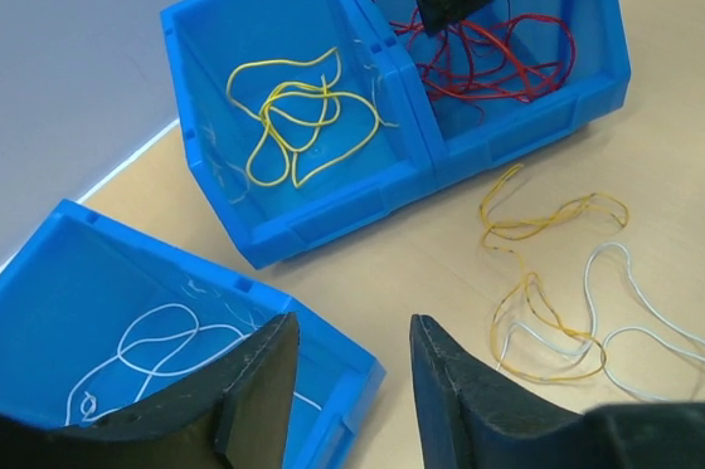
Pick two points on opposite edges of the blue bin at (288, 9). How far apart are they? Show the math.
Real size ~ 14.8 cm
Opposite edges: (186, 155), (388, 58)
Apparent size = sqrt((388 - 186)**2 + (155 - 58)**2) = 224 px
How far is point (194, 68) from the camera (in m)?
0.409
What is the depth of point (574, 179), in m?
0.376
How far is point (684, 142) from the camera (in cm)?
36.7
